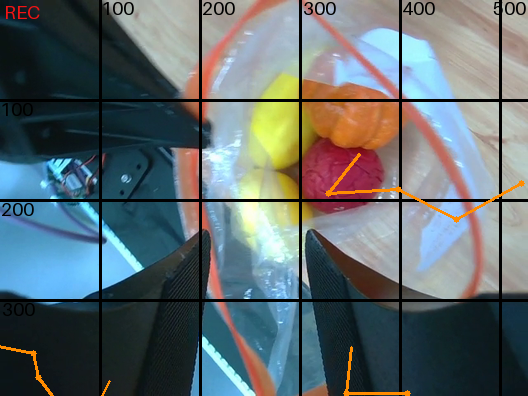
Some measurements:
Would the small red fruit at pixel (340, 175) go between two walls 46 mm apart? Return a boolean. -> False
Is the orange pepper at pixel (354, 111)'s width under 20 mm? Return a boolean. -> False
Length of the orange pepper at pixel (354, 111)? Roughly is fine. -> 76 mm.
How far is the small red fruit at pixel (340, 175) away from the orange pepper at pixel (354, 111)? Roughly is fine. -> 47 mm.
